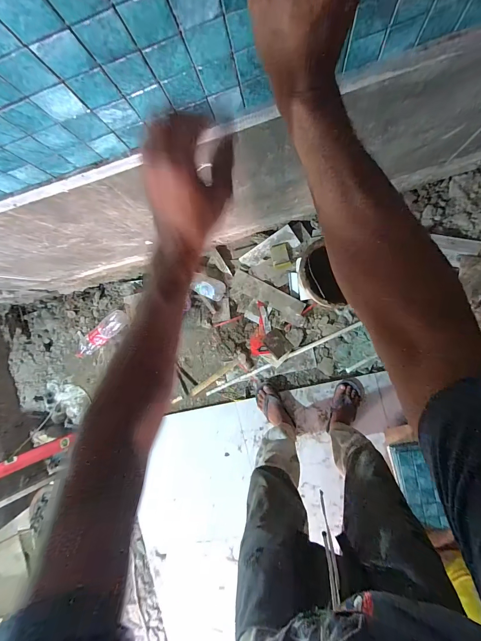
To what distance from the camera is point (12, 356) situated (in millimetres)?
1521

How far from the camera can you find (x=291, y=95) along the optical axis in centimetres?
25.9

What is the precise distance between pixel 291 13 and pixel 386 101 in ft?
1.437

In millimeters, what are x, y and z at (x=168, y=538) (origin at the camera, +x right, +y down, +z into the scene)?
(-353, 1068, 1442)

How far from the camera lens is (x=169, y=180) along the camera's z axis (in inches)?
10.28

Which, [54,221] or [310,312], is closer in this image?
[54,221]

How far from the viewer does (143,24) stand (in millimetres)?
312

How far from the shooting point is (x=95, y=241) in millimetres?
887

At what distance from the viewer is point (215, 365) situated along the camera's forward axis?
1.351 meters

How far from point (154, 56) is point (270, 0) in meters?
0.191

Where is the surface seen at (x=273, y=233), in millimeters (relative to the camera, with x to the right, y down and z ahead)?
(139, -371, 1253)

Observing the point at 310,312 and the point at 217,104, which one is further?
the point at 310,312

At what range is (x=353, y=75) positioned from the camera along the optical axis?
445 millimetres

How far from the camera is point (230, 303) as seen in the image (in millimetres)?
1338

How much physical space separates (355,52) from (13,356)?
1827 mm

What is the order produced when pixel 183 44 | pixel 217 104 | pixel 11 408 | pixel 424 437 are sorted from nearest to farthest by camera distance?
pixel 424 437 → pixel 183 44 → pixel 217 104 → pixel 11 408

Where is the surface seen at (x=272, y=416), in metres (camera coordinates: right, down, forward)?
(0.133, 0.398, 1.227)

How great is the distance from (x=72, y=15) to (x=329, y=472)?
1.448 m

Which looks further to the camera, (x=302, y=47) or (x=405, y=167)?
(x=405, y=167)

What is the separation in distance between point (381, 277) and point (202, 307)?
3.768 feet

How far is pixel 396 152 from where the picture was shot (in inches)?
30.81

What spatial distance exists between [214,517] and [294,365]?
31.41 inches

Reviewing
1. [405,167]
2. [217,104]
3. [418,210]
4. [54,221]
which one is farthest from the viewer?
[418,210]
